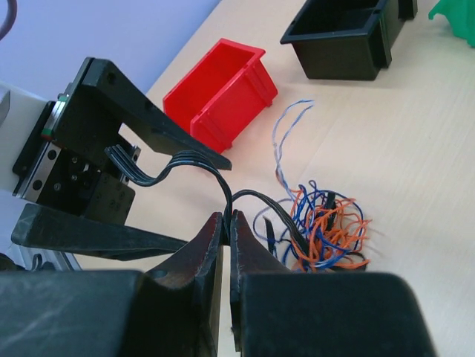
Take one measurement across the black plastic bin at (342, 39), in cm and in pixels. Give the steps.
Actual size ≈ 14.4 cm
Opposite edges: (280, 40), (394, 40)
Size in the image = 394 - 280 = 114 px
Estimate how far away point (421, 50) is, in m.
0.36
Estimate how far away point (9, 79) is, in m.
0.57
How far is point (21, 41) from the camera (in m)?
0.56
